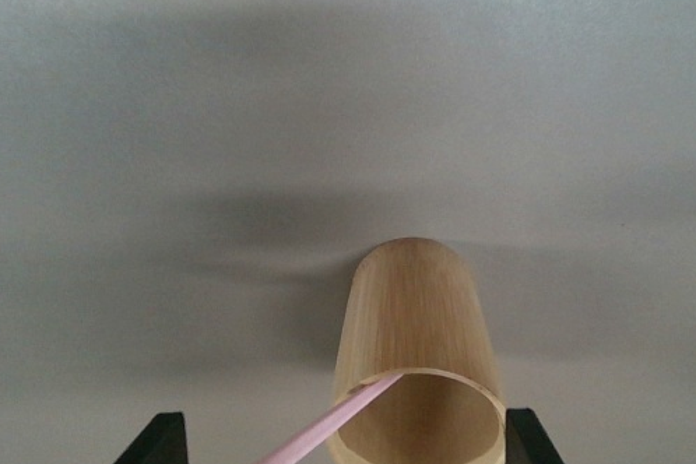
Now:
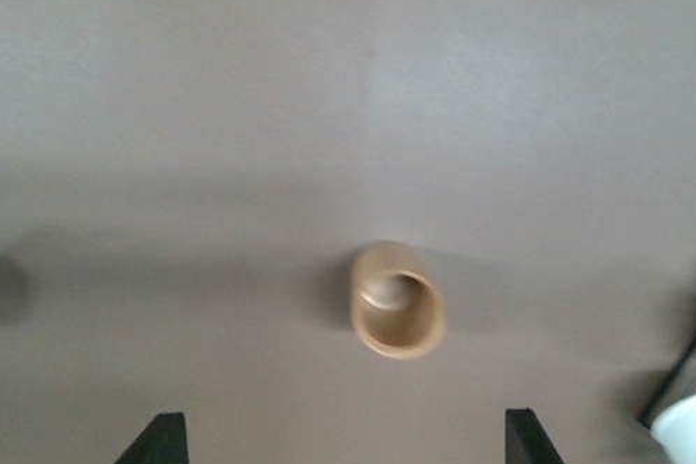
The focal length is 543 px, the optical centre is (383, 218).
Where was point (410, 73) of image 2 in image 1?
out of view
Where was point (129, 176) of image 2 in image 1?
out of view
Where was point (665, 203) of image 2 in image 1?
out of view
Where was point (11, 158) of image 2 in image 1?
out of view
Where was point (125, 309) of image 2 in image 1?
[22, 398]
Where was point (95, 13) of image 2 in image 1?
out of view
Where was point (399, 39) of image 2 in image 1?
out of view
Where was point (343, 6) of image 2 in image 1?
out of view
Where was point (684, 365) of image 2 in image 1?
out of view
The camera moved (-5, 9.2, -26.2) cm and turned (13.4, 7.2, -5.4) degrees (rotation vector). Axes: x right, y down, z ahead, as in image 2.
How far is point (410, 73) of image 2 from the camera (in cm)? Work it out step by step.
Same point in image 1: out of view, so can't triangulate
Estimated depth ≈ 55.7 cm
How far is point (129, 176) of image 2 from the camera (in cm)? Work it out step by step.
Same point in image 1: out of view, so can't triangulate
Estimated depth ≈ 55.9 cm
